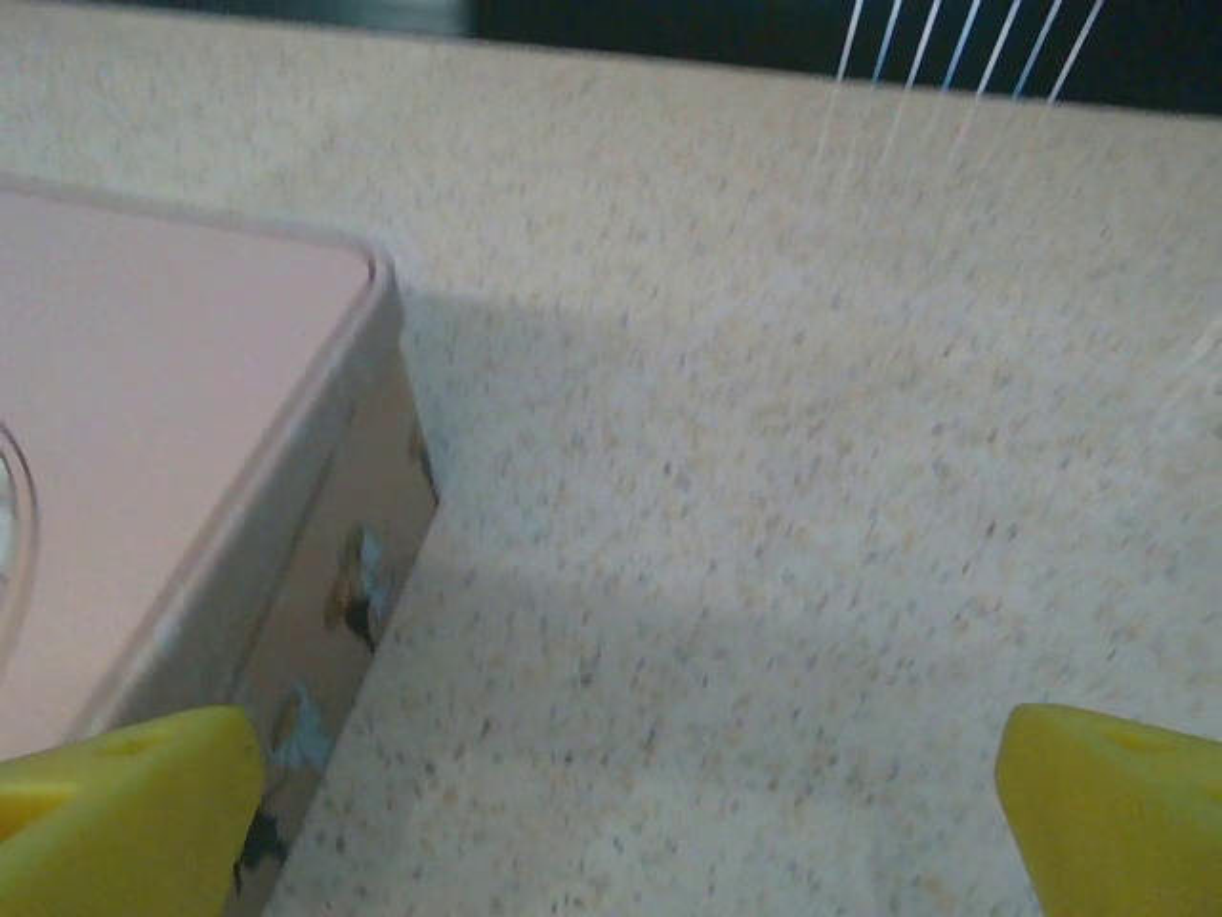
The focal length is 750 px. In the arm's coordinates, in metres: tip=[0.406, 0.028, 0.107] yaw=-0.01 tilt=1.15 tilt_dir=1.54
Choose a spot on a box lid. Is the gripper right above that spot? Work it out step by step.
Box lid: pixel (163, 339)
Where the gripper would land: (603, 888)
Gap right in the image ≈ -0.089 m
Gap up in the image ≈ 0.077 m
Image right, in the arm's axes = (cos(yaw), sin(yaw)) = (cos(-0.01), sin(-0.01)) = (1.000, -0.010)
Image up, in the arm's axes = (-sin(yaw), cos(yaw)) = (0.010, 1.000)
Move = gap right × image right + gap up × image up = -0.089 × (1.000, -0.010) + 0.077 × (0.010, 1.000) = (-0.088, 0.078) m
Target = tip + move = (0.406, 0.028) + (-0.088, 0.078) = (0.318, 0.106) m
Length of the move = √((-0.088)² + 0.078²) = 0.118 m
Lined up (within 0.02 m)? 0.118 ≥ 0.02, so no
